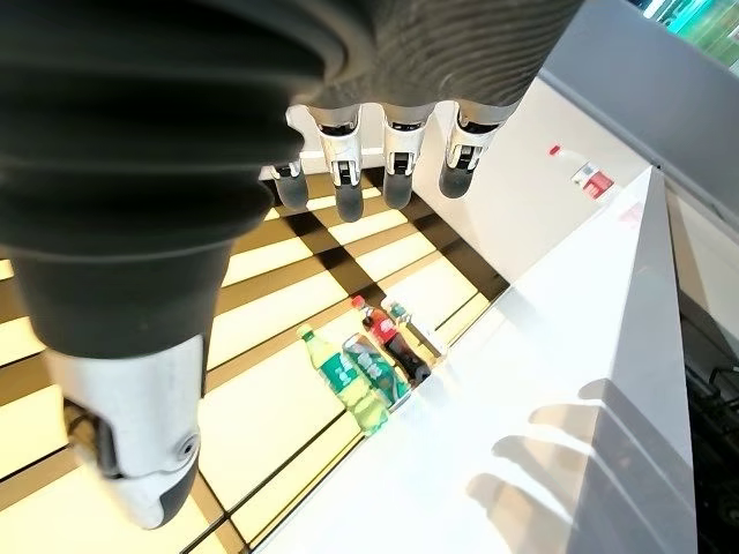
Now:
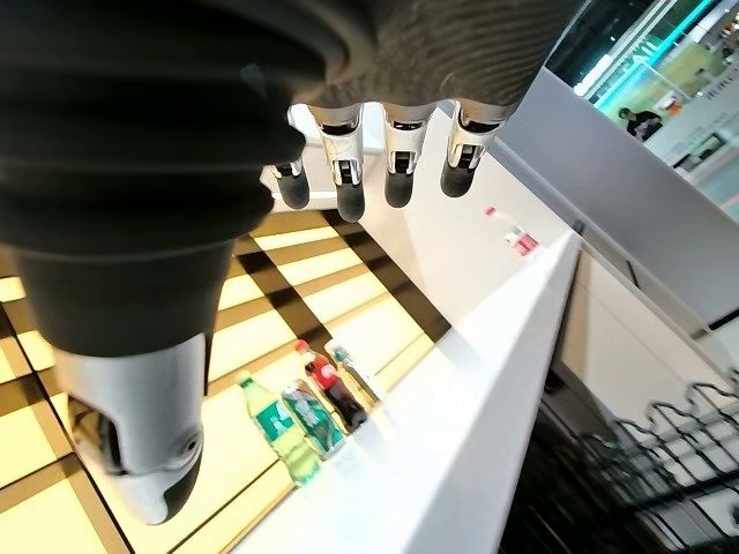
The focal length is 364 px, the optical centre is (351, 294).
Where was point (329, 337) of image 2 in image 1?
[383, 295]
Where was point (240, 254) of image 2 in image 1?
[287, 215]
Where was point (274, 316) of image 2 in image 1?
[326, 277]
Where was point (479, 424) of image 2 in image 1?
[631, 325]
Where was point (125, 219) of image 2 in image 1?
on the gripper
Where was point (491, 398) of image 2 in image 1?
[633, 303]
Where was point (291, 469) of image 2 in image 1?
[359, 419]
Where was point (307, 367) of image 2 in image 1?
[365, 322]
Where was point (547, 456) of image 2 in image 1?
hidden
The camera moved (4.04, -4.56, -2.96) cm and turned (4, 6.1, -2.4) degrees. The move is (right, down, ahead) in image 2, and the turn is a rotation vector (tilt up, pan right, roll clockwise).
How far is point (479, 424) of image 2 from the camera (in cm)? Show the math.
In image 1: (631, 325)
Lens distortion: small
Corrected for the turn = (631, 325) rotated by (-4, -6.1, 2.4) degrees = (574, 358)
Shift in x = 574 - 479 = 95 px
Pixels from centre = 574 - 351 = 223 px
Depth = (focal length * move right - pixels from centre * move ahead) / shift = (364 * 4.04 - 223 * (-2.96)) / 95 = (1470.56 - (-660.08)) / 95 = 2130.64 / 95 = 22.4 cm
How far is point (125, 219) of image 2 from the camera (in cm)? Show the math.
In image 1: it moves with the camera, so can't triangulate
Depth ~ 5.3 cm
